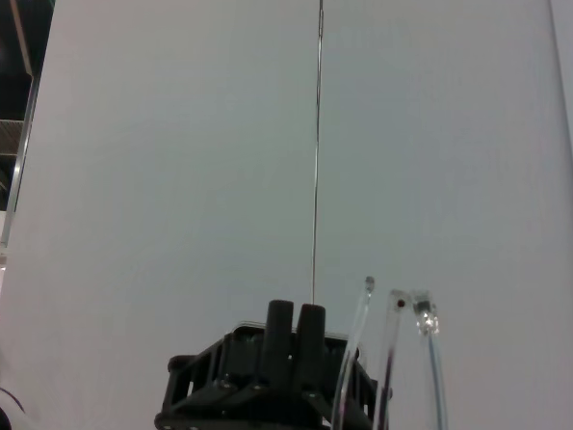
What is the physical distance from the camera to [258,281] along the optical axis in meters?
0.72

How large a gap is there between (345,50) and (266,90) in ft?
0.41

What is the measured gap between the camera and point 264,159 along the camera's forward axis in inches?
30.27

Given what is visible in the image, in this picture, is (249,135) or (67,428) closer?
(67,428)

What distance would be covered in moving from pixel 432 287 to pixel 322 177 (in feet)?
0.64

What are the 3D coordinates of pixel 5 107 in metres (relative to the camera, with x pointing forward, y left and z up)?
(2.912, 1.390, 0.531)

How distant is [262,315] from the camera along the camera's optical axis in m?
0.70

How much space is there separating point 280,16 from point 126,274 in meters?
0.42

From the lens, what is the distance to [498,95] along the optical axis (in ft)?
2.60

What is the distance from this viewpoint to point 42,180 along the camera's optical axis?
0.76 m

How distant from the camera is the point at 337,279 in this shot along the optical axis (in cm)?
72.0

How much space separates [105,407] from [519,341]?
1.605ft

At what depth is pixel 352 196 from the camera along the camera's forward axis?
0.75 metres

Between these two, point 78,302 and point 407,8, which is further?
point 407,8

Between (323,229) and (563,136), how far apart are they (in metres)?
0.34

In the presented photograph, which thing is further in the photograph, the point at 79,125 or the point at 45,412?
the point at 79,125

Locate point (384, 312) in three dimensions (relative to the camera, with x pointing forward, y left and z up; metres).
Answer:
(0.707, -0.119, -0.119)

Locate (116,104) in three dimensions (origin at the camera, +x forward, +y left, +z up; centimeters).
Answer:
(79.5, 23.1, 15.0)

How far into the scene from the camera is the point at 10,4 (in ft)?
7.97

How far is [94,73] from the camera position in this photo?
0.81 metres
